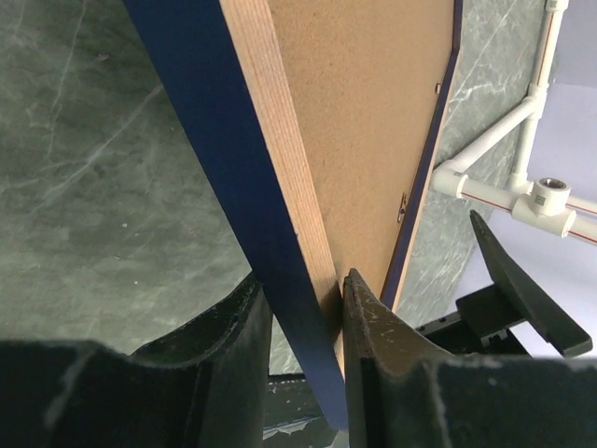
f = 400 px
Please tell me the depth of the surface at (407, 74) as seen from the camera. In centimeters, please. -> 27.3 centimeters
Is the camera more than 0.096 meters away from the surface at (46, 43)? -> yes
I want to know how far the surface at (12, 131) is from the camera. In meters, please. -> 0.205 meters
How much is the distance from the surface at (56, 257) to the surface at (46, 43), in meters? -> 0.114 meters
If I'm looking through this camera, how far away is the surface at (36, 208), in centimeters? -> 22.5 centimeters
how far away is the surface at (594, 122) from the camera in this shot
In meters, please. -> 0.816 meters
